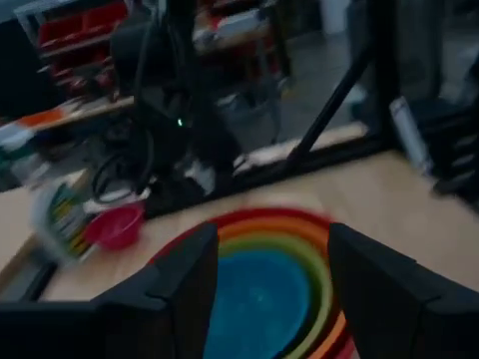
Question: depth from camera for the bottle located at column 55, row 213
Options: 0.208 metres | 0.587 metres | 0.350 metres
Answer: 0.587 metres

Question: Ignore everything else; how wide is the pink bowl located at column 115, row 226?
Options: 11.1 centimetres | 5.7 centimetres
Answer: 11.1 centimetres

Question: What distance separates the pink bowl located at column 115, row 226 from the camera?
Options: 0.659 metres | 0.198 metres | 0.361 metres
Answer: 0.659 metres

